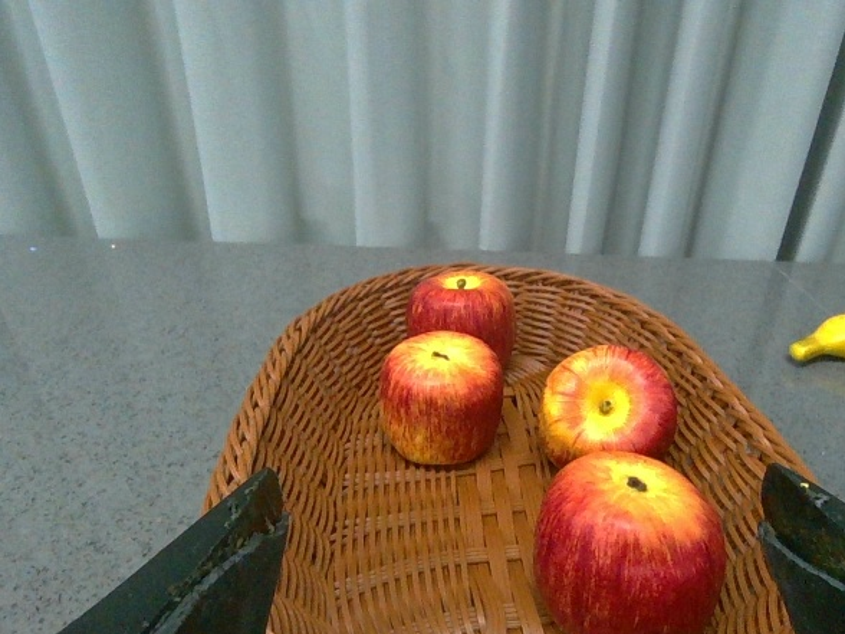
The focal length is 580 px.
[request] What's the planar correction from the current tool axis to the apple seen at <630, 539>?
[reply] Move 4.8 cm right and 7.9 cm down to align with the apple seen at <630, 539>.
[request] gripper to the banana basket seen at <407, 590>: go left or go right?
[reply] That's left.
[request] Which vertical way does the arm shift, in its camera's picture, to aim straight at the banana basket?
[reply] Down from the camera's view.
[request] 6 cm forward along the gripper axis — would that still leave it short of the banana basket? (Y/N)
[reply] Y.
